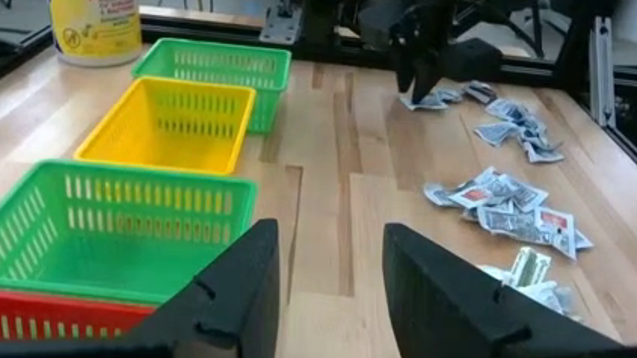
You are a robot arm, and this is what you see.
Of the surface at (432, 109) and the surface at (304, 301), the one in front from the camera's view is the surface at (304, 301).
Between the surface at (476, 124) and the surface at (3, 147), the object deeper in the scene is the surface at (476, 124).
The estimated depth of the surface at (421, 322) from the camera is 8.5 centimeters.
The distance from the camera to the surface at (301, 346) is 29.8 centimeters.
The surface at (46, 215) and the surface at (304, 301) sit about 18.4 centimeters from each other.
